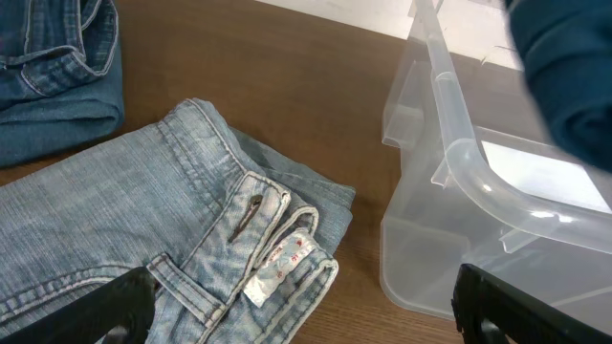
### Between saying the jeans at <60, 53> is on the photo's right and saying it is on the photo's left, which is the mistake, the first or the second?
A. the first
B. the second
A

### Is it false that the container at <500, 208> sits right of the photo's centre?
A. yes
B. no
B

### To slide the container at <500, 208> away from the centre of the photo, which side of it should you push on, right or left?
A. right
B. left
B

